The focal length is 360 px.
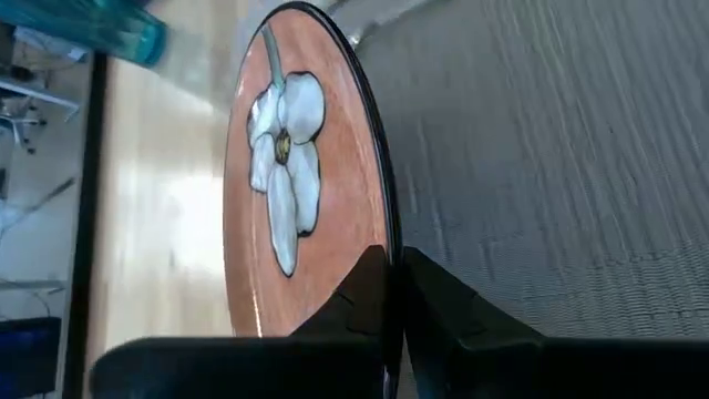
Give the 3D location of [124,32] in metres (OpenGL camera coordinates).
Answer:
(-0.261, 0.191, -0.398)

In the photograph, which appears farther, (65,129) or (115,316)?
(65,129)

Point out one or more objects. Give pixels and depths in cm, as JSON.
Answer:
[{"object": "plate", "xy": [305, 176], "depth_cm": 15.5}]

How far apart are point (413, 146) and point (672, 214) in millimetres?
118

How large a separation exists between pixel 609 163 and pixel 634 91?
0.031m

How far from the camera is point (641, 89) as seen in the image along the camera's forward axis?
0.475ft

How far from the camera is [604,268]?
0.145 metres

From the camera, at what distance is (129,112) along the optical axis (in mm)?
470

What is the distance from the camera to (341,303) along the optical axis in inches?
2.74

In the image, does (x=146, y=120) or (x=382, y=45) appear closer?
(x=382, y=45)

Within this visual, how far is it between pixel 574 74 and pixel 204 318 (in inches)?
12.30

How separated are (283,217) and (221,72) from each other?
240 millimetres

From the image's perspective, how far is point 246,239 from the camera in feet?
0.660

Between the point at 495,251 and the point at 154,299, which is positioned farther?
the point at 154,299

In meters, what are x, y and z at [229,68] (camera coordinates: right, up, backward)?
(-0.120, 0.127, -0.336)

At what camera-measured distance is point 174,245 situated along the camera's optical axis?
353mm

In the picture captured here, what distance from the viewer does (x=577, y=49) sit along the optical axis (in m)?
0.160

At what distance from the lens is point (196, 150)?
0.353 m
